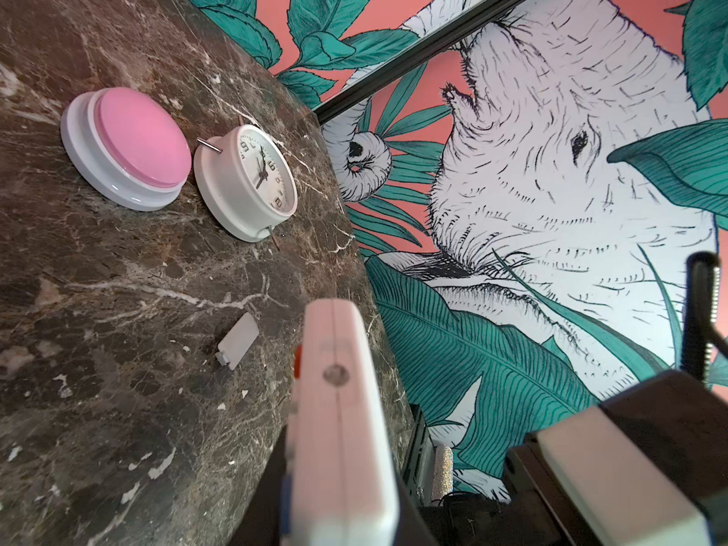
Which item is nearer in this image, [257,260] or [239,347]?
[239,347]

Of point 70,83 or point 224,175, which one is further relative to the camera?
point 224,175

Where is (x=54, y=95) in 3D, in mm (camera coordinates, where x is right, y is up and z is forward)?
(-211, 113, 181)

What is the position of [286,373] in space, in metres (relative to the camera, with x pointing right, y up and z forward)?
(-0.088, -0.104, 0.335)

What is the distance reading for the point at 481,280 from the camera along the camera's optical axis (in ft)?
2.35

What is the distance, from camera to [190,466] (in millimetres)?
204

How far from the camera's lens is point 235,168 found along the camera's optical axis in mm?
274

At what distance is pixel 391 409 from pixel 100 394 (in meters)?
0.51

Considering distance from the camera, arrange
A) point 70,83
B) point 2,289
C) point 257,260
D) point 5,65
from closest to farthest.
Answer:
point 2,289
point 5,65
point 70,83
point 257,260

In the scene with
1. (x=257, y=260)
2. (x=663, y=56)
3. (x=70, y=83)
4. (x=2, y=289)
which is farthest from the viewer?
(x=663, y=56)

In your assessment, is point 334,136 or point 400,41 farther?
point 334,136

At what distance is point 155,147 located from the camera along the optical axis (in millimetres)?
209

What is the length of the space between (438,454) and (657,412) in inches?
28.18

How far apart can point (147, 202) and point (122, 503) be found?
0.18m

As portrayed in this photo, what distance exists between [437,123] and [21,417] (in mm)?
780

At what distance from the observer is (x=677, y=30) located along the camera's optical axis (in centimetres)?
59.6

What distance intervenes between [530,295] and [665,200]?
0.26m

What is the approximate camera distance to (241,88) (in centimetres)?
42.1

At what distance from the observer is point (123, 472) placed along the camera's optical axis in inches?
6.51

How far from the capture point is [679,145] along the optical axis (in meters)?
0.60

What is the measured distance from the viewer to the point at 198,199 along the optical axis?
28.1 centimetres

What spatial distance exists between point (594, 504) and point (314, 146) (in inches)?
25.79

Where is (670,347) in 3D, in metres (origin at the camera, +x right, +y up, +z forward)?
(0.548, -0.125, 0.634)
